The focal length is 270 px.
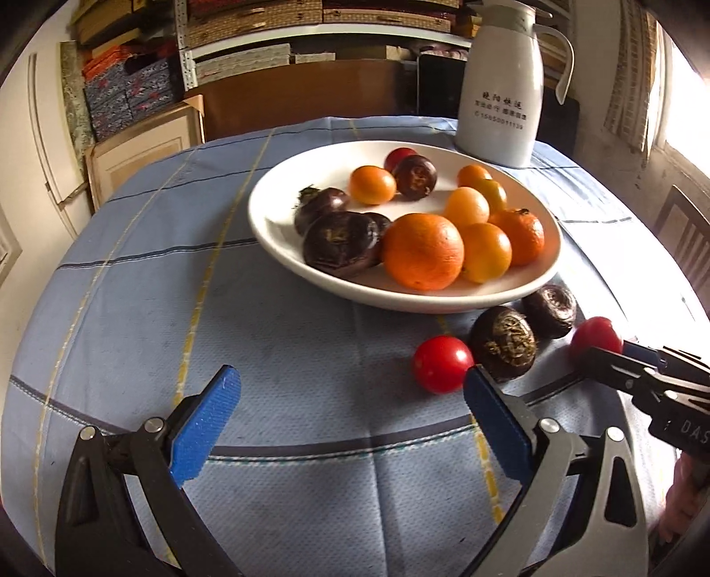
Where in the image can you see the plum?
(595, 340)

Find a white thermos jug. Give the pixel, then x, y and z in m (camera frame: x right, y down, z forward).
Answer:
(499, 102), at (0.218, -0.278, 0.284)

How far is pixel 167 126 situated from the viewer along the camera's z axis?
0.757m

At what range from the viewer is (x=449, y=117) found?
3.030 ft

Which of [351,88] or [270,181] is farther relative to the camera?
[351,88]

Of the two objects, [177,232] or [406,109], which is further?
[406,109]

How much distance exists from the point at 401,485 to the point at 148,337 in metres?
0.182

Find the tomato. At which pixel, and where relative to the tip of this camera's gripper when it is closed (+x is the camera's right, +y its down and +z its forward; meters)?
[442, 364], offset (0.042, -0.001, -0.013)

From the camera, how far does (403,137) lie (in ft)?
1.331

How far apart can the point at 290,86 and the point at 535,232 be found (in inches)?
42.76

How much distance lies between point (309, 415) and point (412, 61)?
127.6 cm

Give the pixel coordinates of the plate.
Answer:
(284, 213)

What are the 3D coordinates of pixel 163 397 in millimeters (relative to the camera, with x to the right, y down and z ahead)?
(-110, 62, 124)

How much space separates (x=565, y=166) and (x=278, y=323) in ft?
1.863

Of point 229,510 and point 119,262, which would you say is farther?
point 119,262

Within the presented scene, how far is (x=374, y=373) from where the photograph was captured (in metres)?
0.138

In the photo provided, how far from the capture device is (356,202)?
235mm

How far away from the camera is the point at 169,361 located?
14.1 centimetres

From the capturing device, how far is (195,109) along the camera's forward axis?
752 mm

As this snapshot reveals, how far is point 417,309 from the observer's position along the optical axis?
12.9 cm

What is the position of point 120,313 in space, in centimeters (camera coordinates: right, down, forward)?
(-18.9, 1.8, 16.4)
